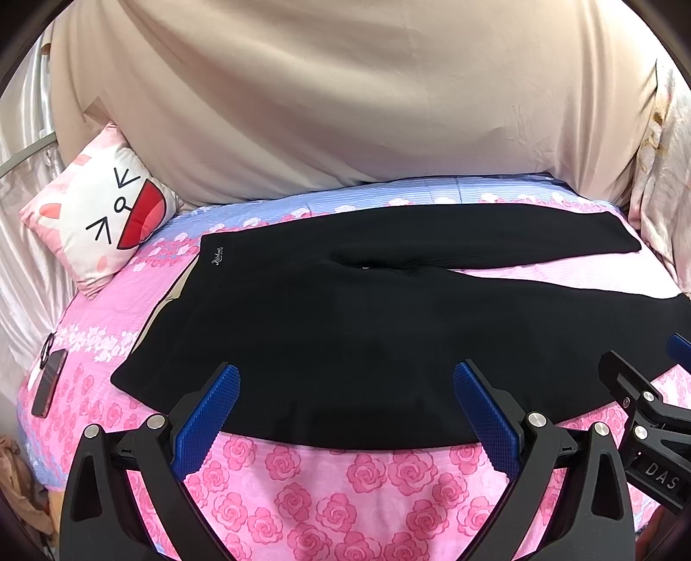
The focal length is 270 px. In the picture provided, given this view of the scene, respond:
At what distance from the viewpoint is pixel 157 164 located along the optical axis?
496 millimetres

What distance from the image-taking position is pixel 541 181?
1.618ft

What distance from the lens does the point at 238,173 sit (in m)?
0.517

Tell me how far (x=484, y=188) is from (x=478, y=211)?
0.140 metres

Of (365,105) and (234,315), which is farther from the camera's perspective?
(365,105)

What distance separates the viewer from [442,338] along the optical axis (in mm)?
244

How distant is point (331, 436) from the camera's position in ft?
0.634

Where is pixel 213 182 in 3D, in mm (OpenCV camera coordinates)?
(-314, -254, 539)

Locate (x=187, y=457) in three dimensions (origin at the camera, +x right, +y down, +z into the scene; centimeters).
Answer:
(-5.0, 5.2, 6.0)

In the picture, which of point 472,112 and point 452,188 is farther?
point 452,188

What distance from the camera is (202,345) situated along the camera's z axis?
26.9 cm

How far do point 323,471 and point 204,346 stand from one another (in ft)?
0.619

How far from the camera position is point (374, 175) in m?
0.523

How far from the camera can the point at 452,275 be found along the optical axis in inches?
11.90

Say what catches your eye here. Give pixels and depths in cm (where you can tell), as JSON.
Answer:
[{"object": "phone", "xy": [48, 388]}, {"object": "pink rose-print sheet", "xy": [337, 496], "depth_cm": 15.9}, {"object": "cartoon-face pillow", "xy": [103, 215]}]

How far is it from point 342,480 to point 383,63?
52.1cm

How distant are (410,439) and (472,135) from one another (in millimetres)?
484

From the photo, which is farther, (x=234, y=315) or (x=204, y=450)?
(x=234, y=315)
